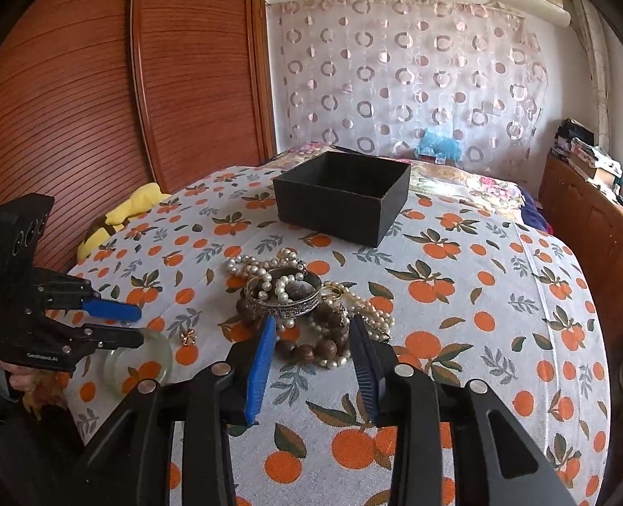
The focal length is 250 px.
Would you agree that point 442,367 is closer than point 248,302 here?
Yes

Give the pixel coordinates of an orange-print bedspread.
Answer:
(497,278)

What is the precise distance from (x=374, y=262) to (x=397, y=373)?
17.5 cm

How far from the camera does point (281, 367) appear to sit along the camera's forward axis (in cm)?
16.0

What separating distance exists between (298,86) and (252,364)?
241.6 cm

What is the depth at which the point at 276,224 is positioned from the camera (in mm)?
308

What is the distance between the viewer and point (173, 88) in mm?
751

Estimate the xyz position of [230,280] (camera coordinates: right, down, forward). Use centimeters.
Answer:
(-7.7, 2.6, 23.3)

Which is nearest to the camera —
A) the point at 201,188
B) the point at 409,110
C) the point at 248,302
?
the point at 248,302

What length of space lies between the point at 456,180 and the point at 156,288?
4.434 feet

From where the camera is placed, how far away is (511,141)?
137.4 centimetres

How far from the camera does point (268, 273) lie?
21.1 centimetres

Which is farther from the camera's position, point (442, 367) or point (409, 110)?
point (409, 110)

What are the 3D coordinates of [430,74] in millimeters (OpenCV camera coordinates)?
(923, -1393, 1436)

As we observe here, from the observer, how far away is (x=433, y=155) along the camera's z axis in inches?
65.63

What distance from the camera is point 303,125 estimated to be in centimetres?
215.9

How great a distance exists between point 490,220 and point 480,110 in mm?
1871

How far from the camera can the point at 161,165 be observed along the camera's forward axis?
83.6 centimetres
